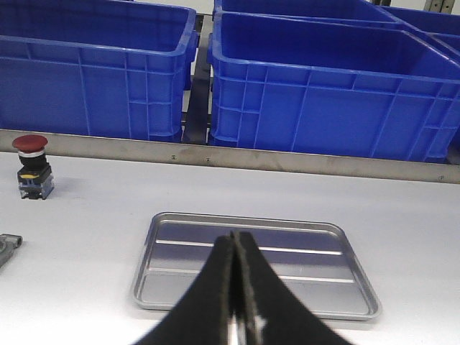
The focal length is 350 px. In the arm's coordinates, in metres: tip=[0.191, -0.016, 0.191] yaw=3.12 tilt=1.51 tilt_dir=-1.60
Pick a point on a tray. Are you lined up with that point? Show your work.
Tray: pixel (179, 284)
Where the gripper would land if lowered straight down: below the picture
Gap right in the picture ≈ -0.042 m
Gap up in the picture ≈ 0.176 m
Picture right, in the arm's axes = (cos(yaw), sin(yaw)) = (cos(3.12), sin(3.12)) = (-1.000, 0.022)
Picture up, in the arm's axes = (-sin(yaw), cos(yaw)) = (-0.022, -1.000)
Move = gap right × picture right + gap up × picture up = -0.042 × (-1.000, 0.022) + 0.176 × (-0.022, -1.000) = (0.038, -0.177) m
New position = tip + move = (0.191, -0.016) + (0.038, -0.177) = (0.229, -0.193) m
Distance to move = √(0.038² + (-0.177)²) = 0.181 m
Lined up (within 0.02 m)? 0.181 ≥ 0.02, so no
